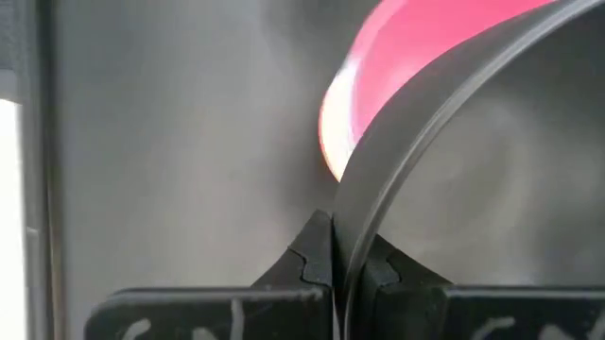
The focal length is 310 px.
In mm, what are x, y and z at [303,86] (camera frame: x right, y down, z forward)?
(-1, -100, 353)

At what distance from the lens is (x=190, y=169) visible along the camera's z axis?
1.156ft

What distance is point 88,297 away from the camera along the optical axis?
0.353 m

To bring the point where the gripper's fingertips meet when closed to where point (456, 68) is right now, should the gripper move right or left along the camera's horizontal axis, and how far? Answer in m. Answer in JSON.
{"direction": "right", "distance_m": 0.027}

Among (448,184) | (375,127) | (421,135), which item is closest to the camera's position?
(421,135)

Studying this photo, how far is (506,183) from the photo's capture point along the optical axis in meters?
0.143

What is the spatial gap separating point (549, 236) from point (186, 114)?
1.115 ft

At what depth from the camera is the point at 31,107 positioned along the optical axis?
0.332 metres

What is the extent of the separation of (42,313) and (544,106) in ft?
1.574

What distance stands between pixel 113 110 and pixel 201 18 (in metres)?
0.145

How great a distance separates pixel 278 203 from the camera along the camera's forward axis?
1.172 feet

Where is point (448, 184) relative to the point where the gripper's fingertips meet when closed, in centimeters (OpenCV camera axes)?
(5.6, -1.3, 3.1)

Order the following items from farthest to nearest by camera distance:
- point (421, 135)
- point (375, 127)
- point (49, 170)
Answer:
point (49, 170), point (375, 127), point (421, 135)

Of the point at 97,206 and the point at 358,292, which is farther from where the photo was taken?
the point at 97,206

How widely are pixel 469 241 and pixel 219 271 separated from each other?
0.289 meters

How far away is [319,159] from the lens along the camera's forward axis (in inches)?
14.05

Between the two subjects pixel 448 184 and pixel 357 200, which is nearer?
pixel 357 200

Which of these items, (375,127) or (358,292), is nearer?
(358,292)

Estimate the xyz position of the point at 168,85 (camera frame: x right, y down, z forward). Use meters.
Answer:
(-0.156, -0.100, 0.348)

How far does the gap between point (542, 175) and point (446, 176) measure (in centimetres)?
4.4

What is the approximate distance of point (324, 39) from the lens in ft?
1.155

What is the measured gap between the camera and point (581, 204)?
136mm

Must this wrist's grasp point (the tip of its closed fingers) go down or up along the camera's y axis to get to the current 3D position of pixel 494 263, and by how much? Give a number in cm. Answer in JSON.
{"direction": "down", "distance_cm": 2.5}

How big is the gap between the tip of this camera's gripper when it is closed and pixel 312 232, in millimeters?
26

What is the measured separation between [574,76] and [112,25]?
416 mm

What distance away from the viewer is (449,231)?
0.476ft

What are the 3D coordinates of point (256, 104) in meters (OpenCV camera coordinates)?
(-0.056, -0.079, 0.352)
